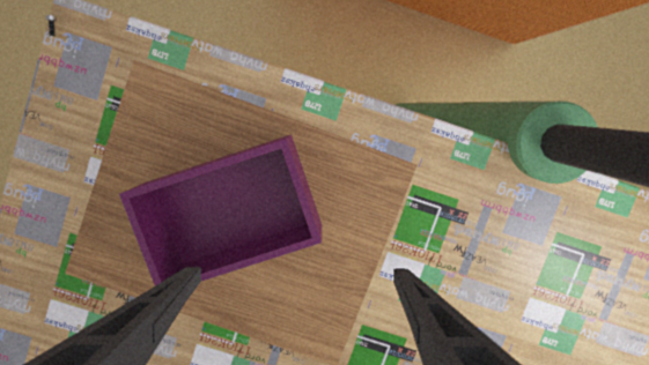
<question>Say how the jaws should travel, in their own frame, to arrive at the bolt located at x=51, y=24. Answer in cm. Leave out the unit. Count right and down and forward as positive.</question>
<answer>-28.5, -14.4, 27.4</answer>
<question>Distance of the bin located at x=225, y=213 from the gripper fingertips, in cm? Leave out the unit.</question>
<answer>30.7</answer>
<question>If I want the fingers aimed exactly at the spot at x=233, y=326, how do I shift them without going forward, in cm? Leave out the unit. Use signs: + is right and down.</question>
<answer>-10.1, 19.9</answer>
